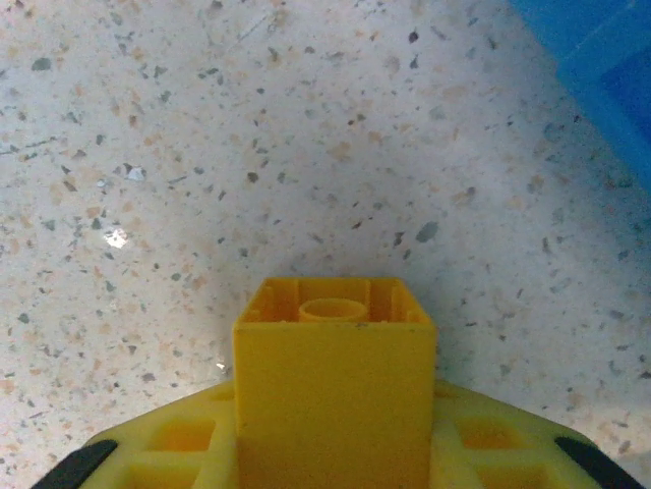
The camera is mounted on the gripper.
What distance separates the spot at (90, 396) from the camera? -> 0.103 m.
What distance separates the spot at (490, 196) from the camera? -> 0.087 m.
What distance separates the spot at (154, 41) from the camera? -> 0.087 m.
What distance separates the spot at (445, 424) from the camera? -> 0.067 m.
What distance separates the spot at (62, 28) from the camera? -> 0.088 m.
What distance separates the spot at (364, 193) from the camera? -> 0.089 m.
